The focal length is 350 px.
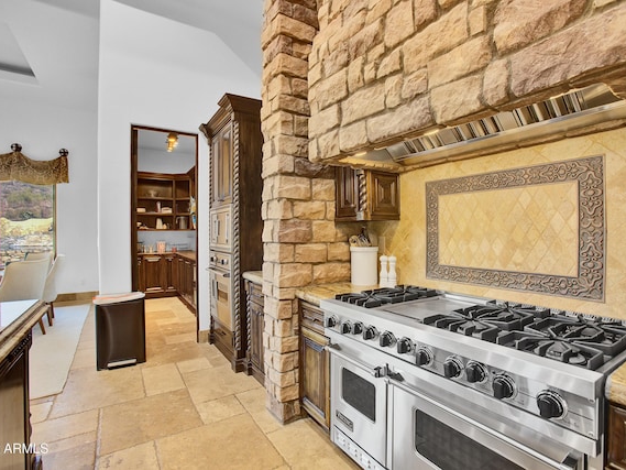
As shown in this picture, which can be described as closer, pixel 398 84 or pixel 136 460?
pixel 398 84

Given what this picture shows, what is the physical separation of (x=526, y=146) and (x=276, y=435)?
2245 millimetres

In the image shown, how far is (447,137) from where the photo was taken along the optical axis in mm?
1890

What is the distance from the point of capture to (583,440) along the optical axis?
3.12ft

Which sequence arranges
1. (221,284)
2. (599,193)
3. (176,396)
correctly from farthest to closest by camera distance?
(221,284)
(176,396)
(599,193)

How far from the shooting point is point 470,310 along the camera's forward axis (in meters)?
1.69

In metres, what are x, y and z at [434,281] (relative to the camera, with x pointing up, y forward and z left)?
(-0.30, 2.26, -0.79)

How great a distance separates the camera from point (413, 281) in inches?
94.9

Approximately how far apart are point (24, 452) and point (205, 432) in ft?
3.11

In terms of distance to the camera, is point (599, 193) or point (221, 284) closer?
point (599, 193)

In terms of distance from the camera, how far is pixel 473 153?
1970 millimetres

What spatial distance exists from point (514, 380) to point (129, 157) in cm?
426

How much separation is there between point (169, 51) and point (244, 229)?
2114 millimetres

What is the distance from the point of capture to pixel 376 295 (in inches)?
82.2

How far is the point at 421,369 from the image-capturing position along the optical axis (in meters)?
1.45

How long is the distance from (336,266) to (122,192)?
288 centimetres

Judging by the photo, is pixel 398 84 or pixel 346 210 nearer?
pixel 398 84

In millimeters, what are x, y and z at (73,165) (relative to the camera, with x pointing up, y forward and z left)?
(1285, 6597, 4443)

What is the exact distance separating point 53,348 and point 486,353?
4.59 metres

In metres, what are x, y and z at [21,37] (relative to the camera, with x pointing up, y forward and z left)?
(2.22, 4.02, 3.28)

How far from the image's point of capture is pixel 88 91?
18.8 feet

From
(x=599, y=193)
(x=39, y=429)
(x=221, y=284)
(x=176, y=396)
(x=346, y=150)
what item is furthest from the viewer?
(x=221, y=284)

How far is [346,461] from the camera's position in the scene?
2.00 meters
